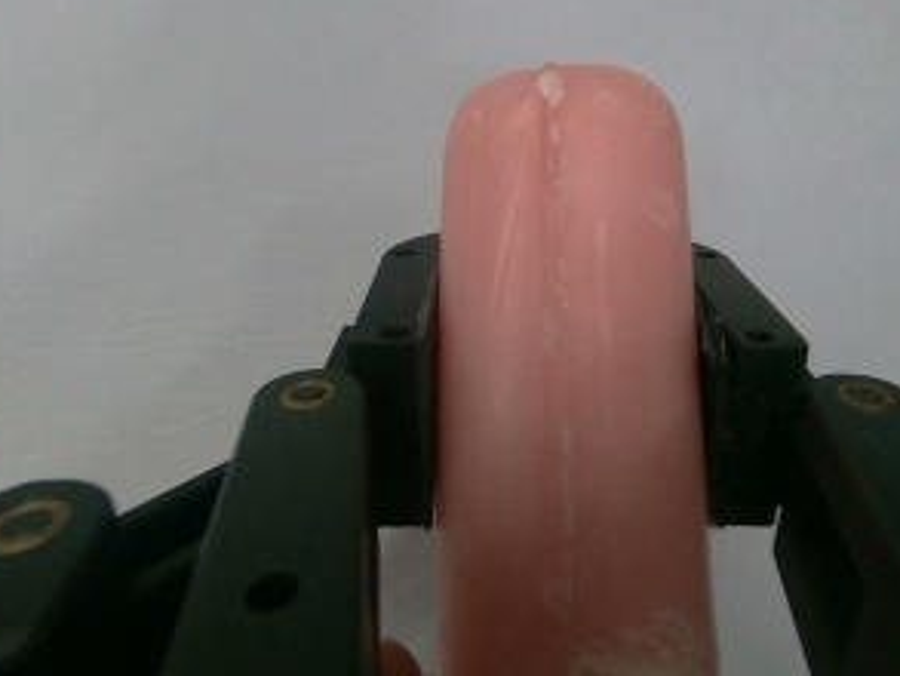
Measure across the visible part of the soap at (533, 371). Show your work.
True size ≈ 3.1 cm
Opposite edges: (440, 374), (695, 368)
Size in the image = √((695 - 440)² + (374 - 368)²) = 255 px
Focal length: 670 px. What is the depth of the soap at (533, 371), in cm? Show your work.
Depth = focal length × true size / size in the image = 670 × 3.1 / 255 = 8.1 cm
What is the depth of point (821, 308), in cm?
13.2
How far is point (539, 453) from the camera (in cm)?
7.5
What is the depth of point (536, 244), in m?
0.080
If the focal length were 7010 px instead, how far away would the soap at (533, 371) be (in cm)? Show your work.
Depth = focal length × true size / size in the image = 7010 × 3.1 / 255 = 85.2 cm
